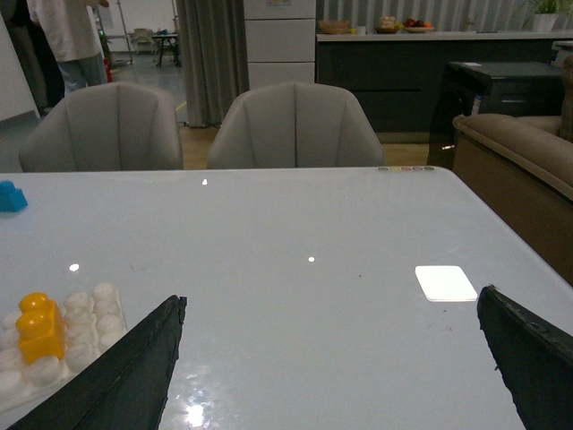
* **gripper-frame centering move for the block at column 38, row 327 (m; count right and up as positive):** (-0.260, -0.205)
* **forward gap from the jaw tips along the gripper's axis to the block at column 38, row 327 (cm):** 17.9
